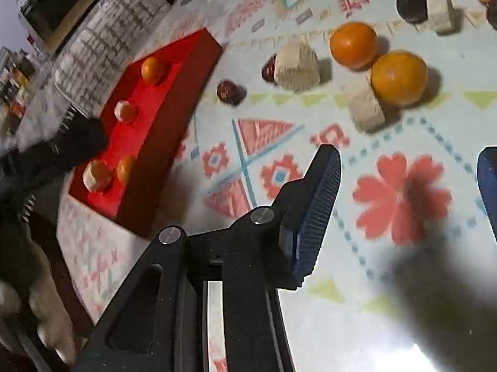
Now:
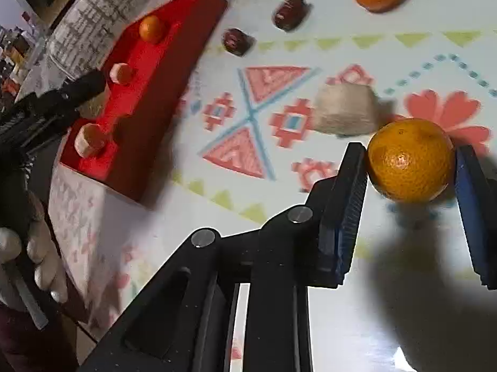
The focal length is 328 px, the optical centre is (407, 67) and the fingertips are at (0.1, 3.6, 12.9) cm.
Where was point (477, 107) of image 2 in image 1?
[441, 171]
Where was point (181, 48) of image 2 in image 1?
[180, 92]
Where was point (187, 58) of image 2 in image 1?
[186, 103]
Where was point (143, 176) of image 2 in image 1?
[149, 214]
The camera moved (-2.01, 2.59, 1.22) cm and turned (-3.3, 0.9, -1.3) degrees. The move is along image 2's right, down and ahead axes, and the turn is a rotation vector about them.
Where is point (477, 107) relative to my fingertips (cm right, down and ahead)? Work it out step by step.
Same point in image 1: (441, 171)
Lens distortion: small
Without the rotation = (441, 171) rotated by (3.3, -0.9, 1.3) degrees = (433, 151)
Disparity in x = 433 − 477 = -44 px
Pixels from centre = 433 − 407 = 26 px
Depth = (focal length × move right − pixels from centre × move ahead) ÷ disparity = (328 × (-2.01) − 26 × 1.22) ÷ (-44) = (-659.28 − 31.72) ÷ (-44) = -691 ÷ (-44) = 15.7 cm
Right of the camera = (x − centre x) × depth ÷ focal length = (477 − 407) × 15.7 ÷ 328 = 3.4 cm
Down from the camera = (y − centre y) × depth ÷ focal length = (107 − 67) × 15.7 ÷ 328 = 1.9 cm
Offset = (right, down, depth) − fingertips = (3.4, 1.9, 15.7) − (0.1, 3.6, 12.9) = (3.3, -1.7, 2.8) cm
Between the fingers? no
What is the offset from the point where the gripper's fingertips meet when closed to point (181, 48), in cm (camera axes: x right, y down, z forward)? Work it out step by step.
Same point in image 1: (180, 92)
Lens distortion: too large to triangulate
Depth by eye ≈ 25.8 cm
Right of the camera ≈ -21.5 cm
Down from the camera ≈ -1.8 cm
Offset = (right, down, depth) − fingertips = (-21.5, -1.8, 25.8) − (0.1, 3.6, 12.9) = (-21.6, -5.4, 12.9) cm
Between the fingers? no
